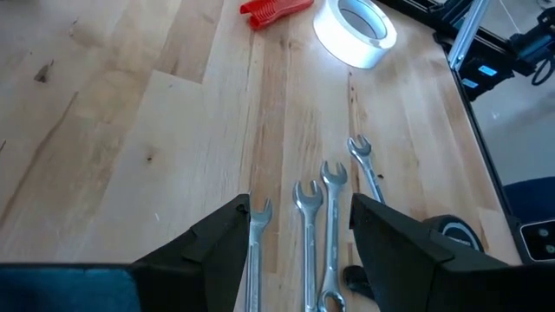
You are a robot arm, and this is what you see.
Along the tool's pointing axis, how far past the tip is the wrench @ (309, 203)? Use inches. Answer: about 5.0 inches
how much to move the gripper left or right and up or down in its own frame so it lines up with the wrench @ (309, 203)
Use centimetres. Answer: 1.6 centimetres right, then 6.8 centimetres down
